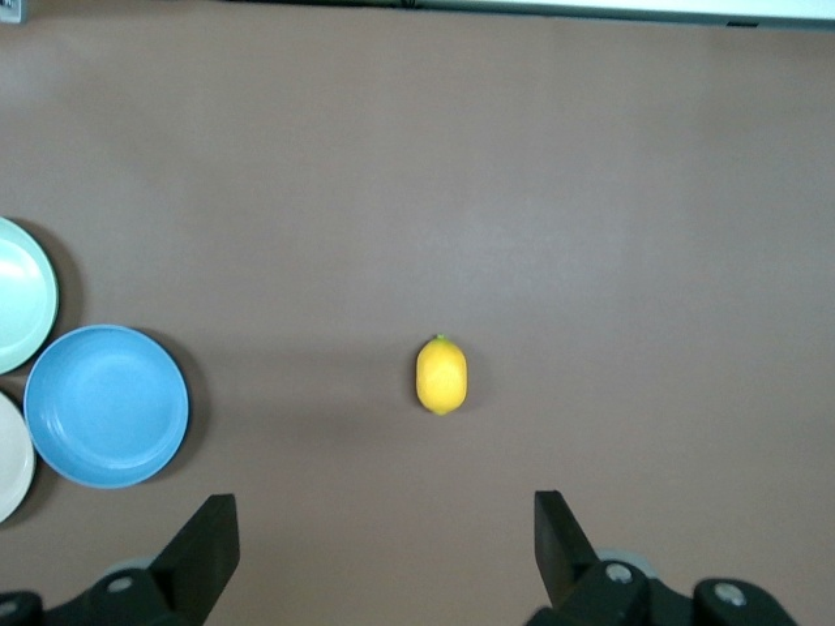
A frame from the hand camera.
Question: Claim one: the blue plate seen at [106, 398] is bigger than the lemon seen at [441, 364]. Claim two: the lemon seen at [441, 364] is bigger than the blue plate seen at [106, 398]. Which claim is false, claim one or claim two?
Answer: Claim two

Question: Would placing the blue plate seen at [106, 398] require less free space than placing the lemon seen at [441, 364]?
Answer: No

